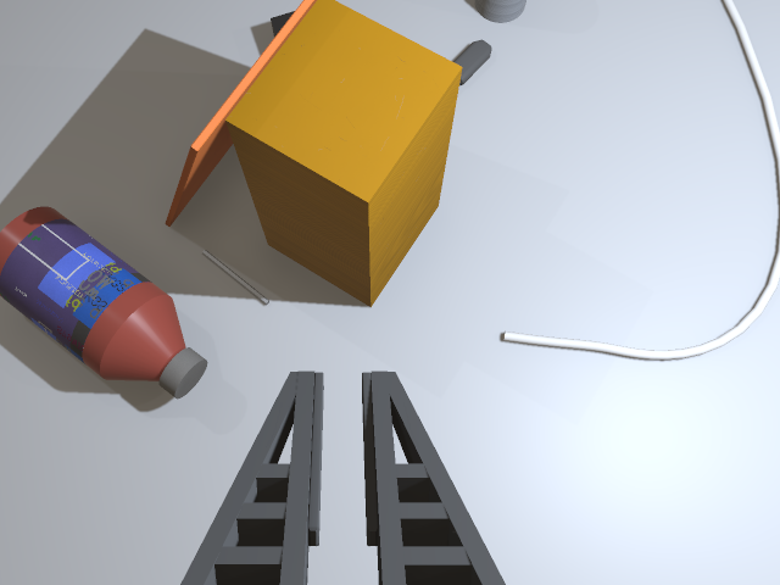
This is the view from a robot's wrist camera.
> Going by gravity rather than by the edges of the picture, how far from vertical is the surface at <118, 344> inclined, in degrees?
50
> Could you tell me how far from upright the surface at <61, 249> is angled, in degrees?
67
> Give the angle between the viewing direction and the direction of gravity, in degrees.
18
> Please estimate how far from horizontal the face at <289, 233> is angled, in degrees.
90
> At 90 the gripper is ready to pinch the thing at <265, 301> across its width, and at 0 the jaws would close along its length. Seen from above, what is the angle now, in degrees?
40
